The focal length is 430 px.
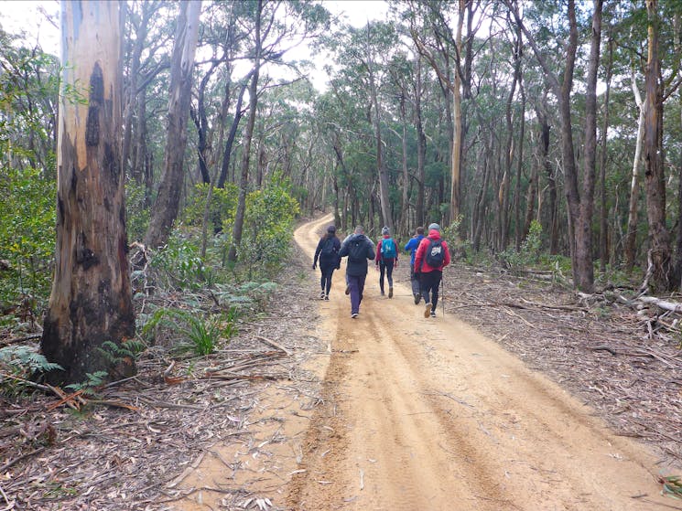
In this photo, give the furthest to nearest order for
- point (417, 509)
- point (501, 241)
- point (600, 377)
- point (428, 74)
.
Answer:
point (428, 74)
point (501, 241)
point (600, 377)
point (417, 509)

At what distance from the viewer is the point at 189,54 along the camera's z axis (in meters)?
9.38

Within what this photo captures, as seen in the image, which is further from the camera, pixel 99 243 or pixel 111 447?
pixel 99 243

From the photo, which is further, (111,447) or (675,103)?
(675,103)

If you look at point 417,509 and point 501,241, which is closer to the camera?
point 417,509

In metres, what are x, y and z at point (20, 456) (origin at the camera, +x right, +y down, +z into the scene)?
(-2.34, 1.47, 3.17)

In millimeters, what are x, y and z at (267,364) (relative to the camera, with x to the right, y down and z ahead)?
(-895, 1332, 5297)

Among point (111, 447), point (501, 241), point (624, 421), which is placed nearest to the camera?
point (111, 447)

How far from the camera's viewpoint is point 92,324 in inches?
163

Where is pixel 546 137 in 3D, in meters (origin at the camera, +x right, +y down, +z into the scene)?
(9.24, -5.32, 19.53)

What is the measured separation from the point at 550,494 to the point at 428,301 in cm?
593

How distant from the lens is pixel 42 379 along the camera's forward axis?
4070 millimetres

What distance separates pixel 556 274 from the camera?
1149cm

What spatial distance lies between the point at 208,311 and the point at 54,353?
11.5 feet

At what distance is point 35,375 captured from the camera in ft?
13.5

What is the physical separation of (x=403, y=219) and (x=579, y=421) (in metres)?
23.6

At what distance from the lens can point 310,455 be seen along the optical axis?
3.38 meters

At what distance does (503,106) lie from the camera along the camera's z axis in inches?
904

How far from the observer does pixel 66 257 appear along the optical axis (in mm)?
4121

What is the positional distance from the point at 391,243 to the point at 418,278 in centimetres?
165

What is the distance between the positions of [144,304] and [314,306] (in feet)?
13.1

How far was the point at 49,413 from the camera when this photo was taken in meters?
3.74

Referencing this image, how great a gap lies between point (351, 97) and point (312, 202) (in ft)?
94.9
